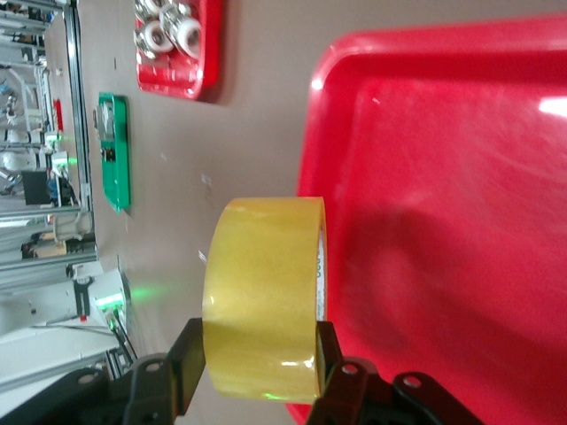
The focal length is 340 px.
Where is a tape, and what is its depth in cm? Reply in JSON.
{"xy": [266, 292], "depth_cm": 14.2}
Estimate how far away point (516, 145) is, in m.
0.180
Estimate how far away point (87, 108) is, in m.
1.493
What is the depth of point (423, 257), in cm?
23.2
